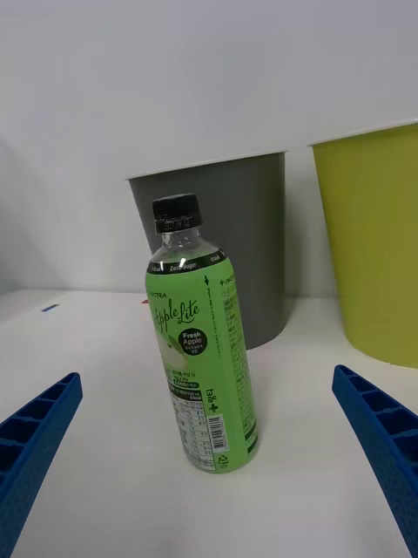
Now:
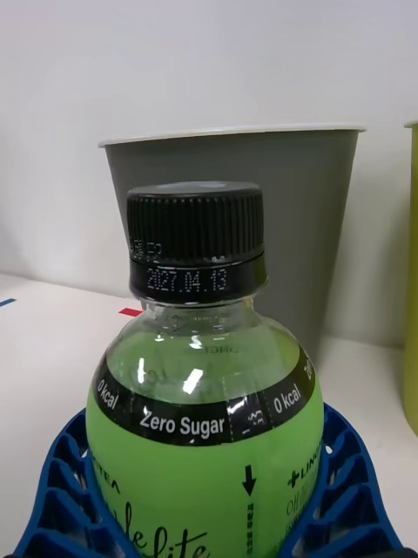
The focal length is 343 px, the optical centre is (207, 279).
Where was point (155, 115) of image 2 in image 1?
[156, 152]
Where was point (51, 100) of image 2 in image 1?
[78, 148]
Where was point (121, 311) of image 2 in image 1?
[143, 302]
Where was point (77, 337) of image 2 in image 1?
[112, 320]
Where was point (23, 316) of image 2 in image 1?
[68, 313]
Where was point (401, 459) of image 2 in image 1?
[334, 353]
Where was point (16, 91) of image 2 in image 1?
[50, 144]
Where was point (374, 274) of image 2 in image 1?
[322, 247]
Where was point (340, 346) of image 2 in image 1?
[306, 303]
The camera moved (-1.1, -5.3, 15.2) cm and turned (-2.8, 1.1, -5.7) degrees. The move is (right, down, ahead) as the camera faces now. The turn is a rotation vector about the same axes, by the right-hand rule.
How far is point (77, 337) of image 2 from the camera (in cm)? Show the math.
Match in image 1: (112, 320)
Lens distortion: small
Corrected for the turn = (112, 320) rotated by (2.8, -1.1, 5.7) degrees = (102, 293)
Disparity in y = 293 - 337 = -44 px
Pixels from centre = 293 - 279 = 14 px
Depth = (focal length · move down - pixels from centre · move ahead) / disparity = (343 · (-5.3) - 14 · 15.2) / (-44) = (-1817.9 - 212.8) / (-44) = -2030.7 / (-44) = 46.2 cm
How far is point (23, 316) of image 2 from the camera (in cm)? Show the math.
Match in image 1: (68, 313)
Lens distortion: small
Corrected for the turn = (68, 313) rotated by (2.8, -1.1, 5.7) degrees = (59, 282)
Disparity in x = 59 - 23 = 36 px
Pixels from centre = 59 - 207 = -148 px
Depth = (focal length · move right - pixels from centre · move ahead) / disparity = (343 · (-1.1) - (-148) · 15.2) / 36 = (-377.3 - (-2249.6)) / 36 = 1872.3 / 36 = 52.0 cm
